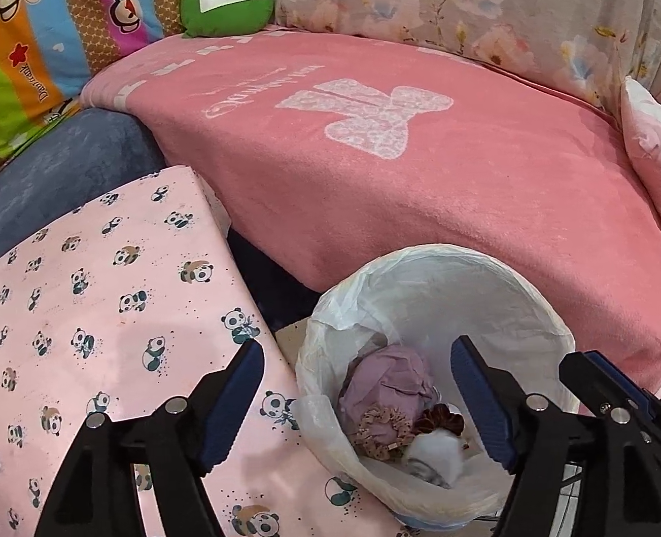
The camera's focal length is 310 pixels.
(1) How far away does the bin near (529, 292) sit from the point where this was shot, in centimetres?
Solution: Approx. 26.4cm.
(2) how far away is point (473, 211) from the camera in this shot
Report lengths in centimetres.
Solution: Approx. 29.6cm.
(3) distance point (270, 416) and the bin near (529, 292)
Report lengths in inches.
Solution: Approx. 10.3in.
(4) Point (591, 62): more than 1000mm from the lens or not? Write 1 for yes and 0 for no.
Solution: 0
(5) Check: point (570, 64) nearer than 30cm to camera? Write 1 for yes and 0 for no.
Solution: 0
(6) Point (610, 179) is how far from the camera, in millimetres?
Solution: Approx. 355mm.
